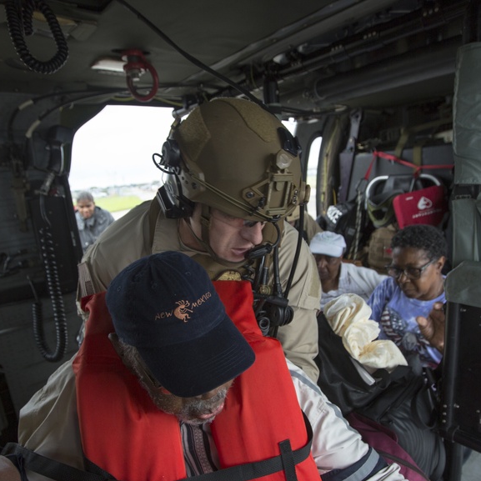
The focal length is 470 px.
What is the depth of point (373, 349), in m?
1.341
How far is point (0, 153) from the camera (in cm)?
184.6
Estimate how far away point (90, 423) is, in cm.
80.8
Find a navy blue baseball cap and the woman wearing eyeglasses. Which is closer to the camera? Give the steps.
Navy blue baseball cap: at (177, 324), depth: about 75.4 cm
Woman wearing eyeglasses: at (412, 291), depth: about 154.9 cm
Depths: 75.4 < 154.9
Closer: navy blue baseball cap
